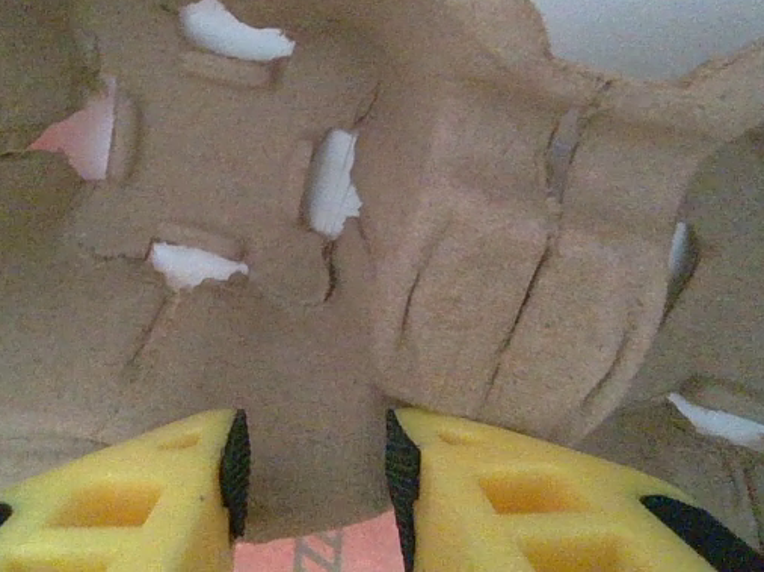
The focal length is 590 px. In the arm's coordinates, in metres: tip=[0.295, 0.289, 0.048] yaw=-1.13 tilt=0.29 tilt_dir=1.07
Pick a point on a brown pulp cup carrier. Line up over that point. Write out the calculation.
Brown pulp cup carrier: at (281, 150)
Where the gripper would land: (331, 404)
Gap right in the image ≈ -0.012 m
Gap up in the image ≈ 0.042 m
Image right, in the arm's axes = (cos(yaw), sin(yaw)) = (cos(-1.13), sin(-1.13)) = (0.427, -0.904)
Image up, in the arm's axes = (-sin(yaw), cos(yaw)) = (0.904, 0.427)
Move = gap right · image right + gap up · image up = -0.012 · (0.427, -0.904) + 0.042 · (0.904, 0.427) = (0.033, 0.029) m
Goal = tip + move = (0.295, 0.289) + (0.033, 0.029) = (0.328, 0.318) m
Distance to move = √(0.033² + 0.029²) = 0.044 m
Lined up before moving (within 0.02 m)? 0.044 ≥ 0.02, so no
